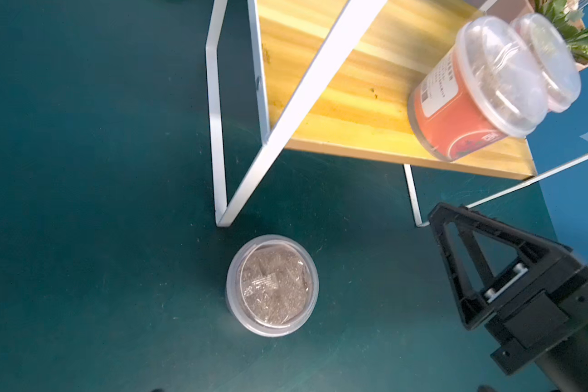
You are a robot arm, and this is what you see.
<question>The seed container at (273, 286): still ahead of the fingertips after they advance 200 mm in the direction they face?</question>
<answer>No.</answer>
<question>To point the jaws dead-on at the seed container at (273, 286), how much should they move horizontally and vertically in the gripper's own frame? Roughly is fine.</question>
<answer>Left: 39 mm, then down: 70 mm.</answer>
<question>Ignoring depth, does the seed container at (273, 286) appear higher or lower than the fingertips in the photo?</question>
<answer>Higher.</answer>
